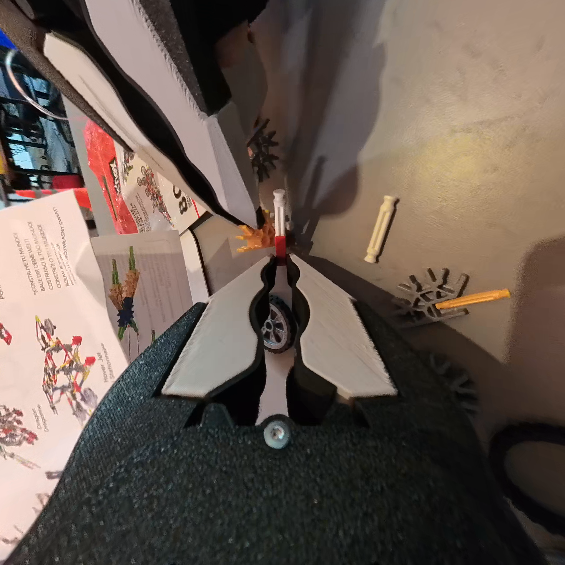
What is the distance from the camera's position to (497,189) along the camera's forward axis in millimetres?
91

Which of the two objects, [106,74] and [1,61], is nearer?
[106,74]

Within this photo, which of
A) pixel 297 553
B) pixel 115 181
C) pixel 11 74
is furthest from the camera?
pixel 11 74

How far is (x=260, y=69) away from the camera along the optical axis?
11.1cm

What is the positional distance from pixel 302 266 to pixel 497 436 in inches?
4.48

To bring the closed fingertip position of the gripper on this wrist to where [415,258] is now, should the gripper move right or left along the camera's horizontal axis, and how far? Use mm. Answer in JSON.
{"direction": "right", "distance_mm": 64}

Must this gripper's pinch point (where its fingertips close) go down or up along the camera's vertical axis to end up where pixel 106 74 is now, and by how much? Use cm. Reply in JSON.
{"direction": "up", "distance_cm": 6.0}

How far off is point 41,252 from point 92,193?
0.478m

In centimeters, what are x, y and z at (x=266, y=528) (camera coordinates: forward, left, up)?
(3.9, 0.3, -4.1)

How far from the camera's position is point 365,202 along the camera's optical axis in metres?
0.124

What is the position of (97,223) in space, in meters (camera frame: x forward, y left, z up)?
(0.480, 0.375, 0.120)

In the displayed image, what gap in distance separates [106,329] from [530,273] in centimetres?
16.6

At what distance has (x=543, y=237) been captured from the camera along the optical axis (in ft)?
0.280

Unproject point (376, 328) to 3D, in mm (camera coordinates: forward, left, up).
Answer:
(83, -33, -16)

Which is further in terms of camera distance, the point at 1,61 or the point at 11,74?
the point at 1,61

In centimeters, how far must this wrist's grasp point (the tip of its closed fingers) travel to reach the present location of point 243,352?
8.7

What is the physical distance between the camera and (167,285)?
0.174 metres

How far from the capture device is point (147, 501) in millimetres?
42

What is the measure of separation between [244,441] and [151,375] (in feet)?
0.115

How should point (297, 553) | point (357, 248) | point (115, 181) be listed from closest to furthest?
point (297, 553) → point (357, 248) → point (115, 181)

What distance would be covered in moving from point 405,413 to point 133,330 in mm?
173

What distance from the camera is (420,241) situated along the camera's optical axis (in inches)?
4.37

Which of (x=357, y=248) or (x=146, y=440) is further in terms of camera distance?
(x=357, y=248)

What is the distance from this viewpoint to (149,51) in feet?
0.231

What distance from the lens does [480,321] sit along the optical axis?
0.336ft

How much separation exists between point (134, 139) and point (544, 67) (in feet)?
0.512

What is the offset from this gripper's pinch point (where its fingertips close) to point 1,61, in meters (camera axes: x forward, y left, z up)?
(2.211, 2.800, 2.186)
